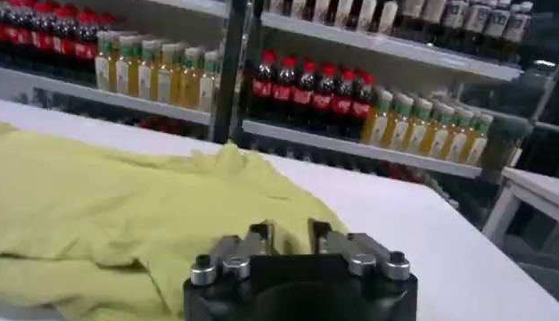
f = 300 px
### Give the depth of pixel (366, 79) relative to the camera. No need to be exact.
41 inches.

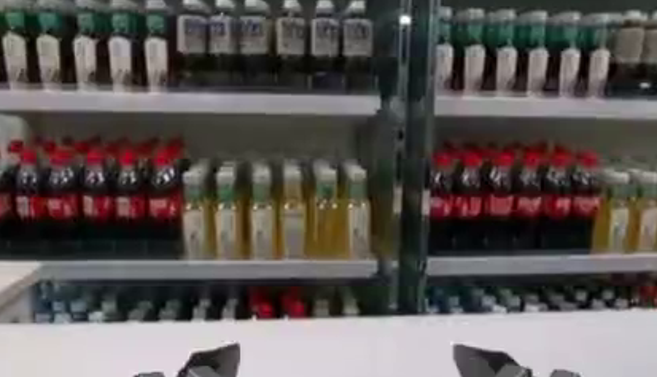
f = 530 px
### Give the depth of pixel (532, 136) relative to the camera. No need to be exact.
60 inches.

